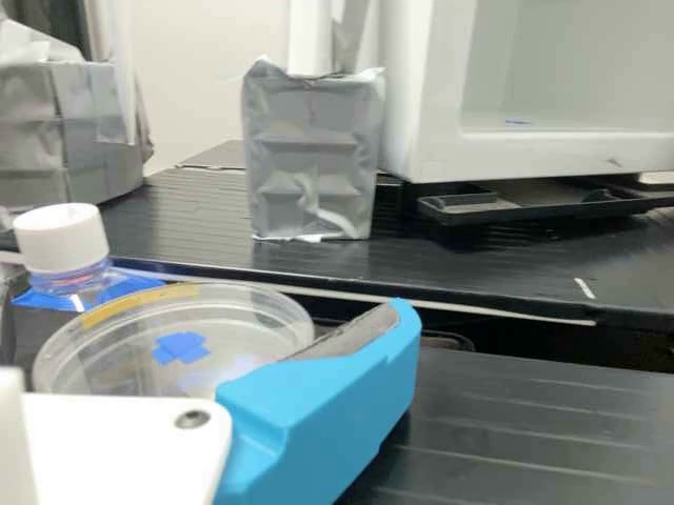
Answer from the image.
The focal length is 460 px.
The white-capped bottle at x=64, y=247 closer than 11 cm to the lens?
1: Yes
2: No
2
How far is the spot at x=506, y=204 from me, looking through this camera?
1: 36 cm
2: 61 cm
1
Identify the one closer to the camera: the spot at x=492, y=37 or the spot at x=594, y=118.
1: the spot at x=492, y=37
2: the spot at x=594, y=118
2
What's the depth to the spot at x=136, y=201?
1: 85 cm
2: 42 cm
2
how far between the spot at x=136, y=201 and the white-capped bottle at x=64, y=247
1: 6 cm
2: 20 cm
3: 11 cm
2
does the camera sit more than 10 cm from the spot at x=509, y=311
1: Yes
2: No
1
